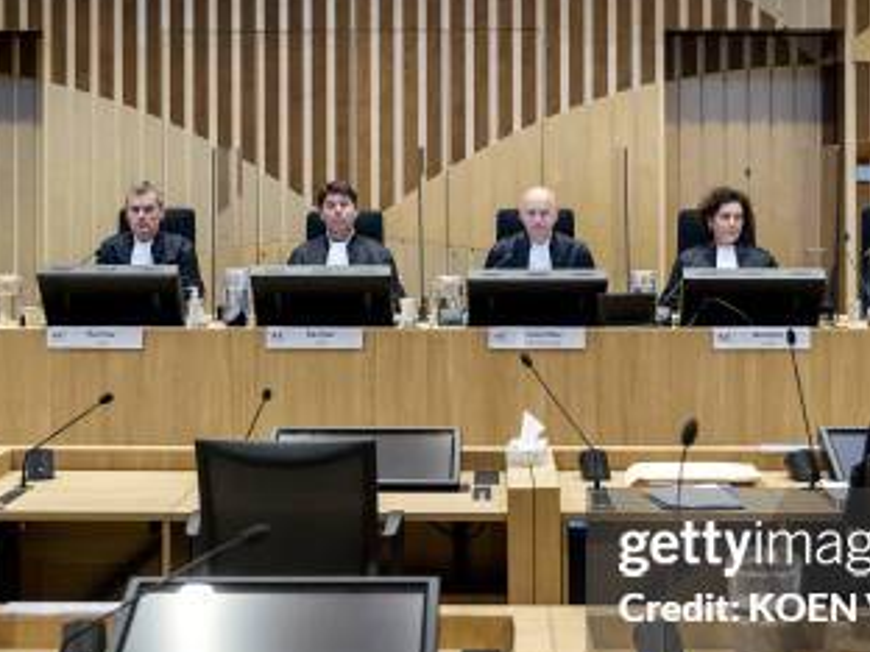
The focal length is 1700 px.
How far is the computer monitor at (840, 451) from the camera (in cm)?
453.5
